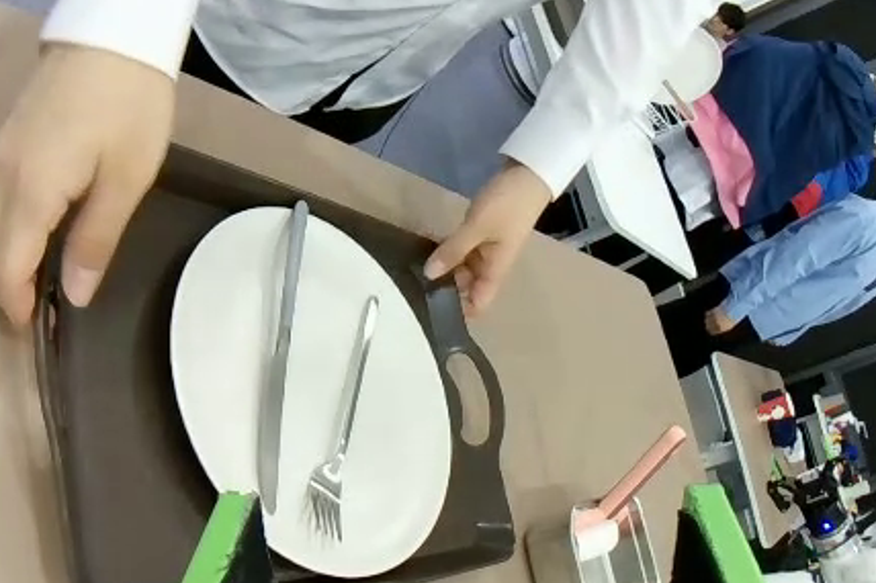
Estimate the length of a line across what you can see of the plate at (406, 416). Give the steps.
Actual size ≈ 25.1 cm
Opposite edges: (236, 216), (384, 571)
Apparent size = √((384 - 236)² + (571 - 216)²) = 385 px
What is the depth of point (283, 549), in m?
0.403
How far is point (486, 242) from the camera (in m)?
0.621
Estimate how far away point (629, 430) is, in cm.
96.7
